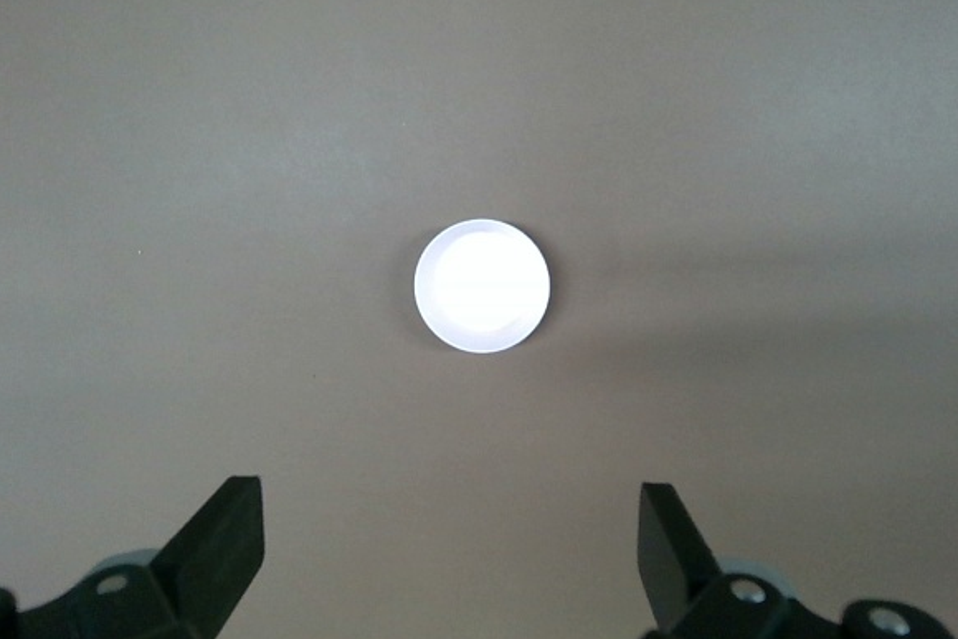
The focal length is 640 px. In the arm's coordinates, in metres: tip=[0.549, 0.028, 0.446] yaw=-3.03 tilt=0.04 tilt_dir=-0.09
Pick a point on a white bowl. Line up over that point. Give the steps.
White bowl: pixel (483, 286)
Where the gripper would land: (501, 306)
Error right in the image ≈ -0.017 m
Error up in the image ≈ 0.019 m
Image right, in the arm's axes = (cos(yaw), sin(yaw)) = (cos(-3.03), sin(-3.03)) = (-0.994, -0.111)
Image up, in the arm's axes = (-sin(yaw), cos(yaw)) = (0.111, -0.994)
Move = error right × image right + error up × image up = -0.017 × (-0.994, -0.111) + 0.019 × (0.111, -0.994) = (0.019, -0.017) m
Goal = tip + move = (0.549, 0.028) + (0.019, -0.017) = (0.568, 0.011) m
Length of the move = √(0.019² + (-0.017)²) = 0.025 m
Lined up before the move (within 0.02 m)? 0.025 ≥ 0.02, so no
